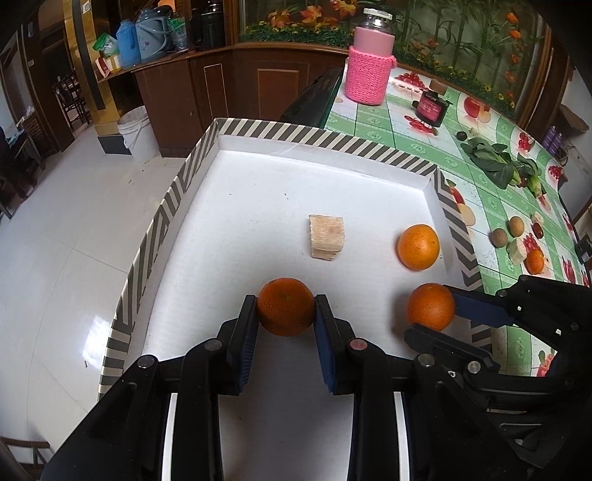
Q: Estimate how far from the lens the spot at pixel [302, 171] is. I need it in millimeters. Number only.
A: 198
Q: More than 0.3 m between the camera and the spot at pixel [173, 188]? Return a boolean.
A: false
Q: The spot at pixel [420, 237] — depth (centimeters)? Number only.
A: 14.0
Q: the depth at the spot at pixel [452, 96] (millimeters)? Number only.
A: 349
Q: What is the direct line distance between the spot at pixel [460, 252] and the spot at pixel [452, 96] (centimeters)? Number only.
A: 48.6
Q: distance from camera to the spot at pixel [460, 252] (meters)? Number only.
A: 0.144
